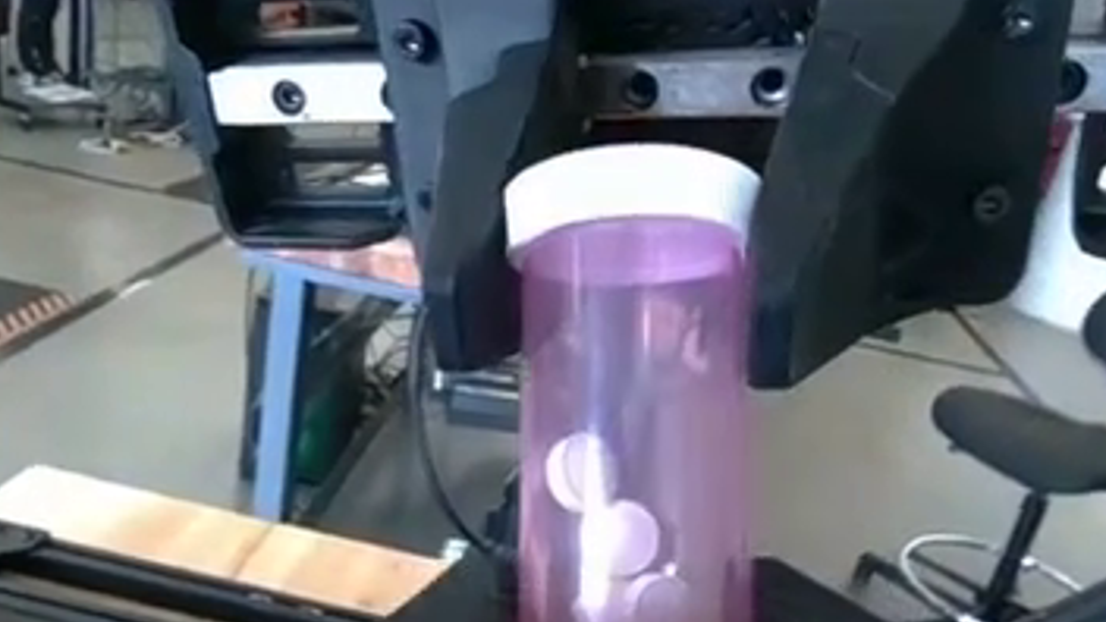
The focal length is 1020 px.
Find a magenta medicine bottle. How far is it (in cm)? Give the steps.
Position in the image: (633, 215)
Opposite edges: (523, 496), (749, 496)
Size in pixels = 749 - 523 = 226 px
True size: about 2.2 cm
Depth = focal length * true size / size in pixels = 1020 * 2.2 / 226 = 9.9 cm
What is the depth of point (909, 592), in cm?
245.8
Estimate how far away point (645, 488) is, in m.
0.096
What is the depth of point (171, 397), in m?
2.825
